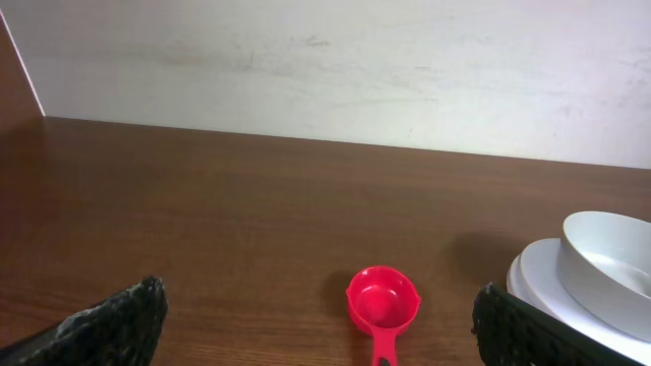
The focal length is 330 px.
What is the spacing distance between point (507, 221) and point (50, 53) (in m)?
0.775

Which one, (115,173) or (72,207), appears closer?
(72,207)

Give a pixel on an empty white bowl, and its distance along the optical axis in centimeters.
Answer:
(610, 258), 31.2 centimeters

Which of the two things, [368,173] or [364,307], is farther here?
[368,173]

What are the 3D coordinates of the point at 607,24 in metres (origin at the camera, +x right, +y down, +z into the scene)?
(0.436, -0.246, 0.507)

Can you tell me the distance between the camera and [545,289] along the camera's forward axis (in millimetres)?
280

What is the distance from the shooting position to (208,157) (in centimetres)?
51.8

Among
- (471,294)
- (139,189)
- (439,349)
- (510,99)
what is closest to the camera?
(439,349)

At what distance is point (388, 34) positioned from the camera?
1.730 ft

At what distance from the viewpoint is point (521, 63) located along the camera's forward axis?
0.540m

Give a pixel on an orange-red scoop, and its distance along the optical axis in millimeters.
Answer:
(383, 304), 293 millimeters

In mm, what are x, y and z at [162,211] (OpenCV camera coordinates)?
(-194, 34, 389)

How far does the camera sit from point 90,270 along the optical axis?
30.6 centimetres

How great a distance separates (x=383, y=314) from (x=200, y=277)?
0.565 feet

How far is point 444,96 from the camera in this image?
572 millimetres

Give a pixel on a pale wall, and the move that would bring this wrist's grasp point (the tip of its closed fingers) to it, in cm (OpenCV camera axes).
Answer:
(326, 61), offset (0.0, -23.8, 45.7)

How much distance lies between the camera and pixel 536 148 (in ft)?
2.004

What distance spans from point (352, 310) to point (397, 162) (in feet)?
1.116

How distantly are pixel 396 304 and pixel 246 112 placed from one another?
17.38 inches

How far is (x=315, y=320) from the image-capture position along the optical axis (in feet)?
0.921
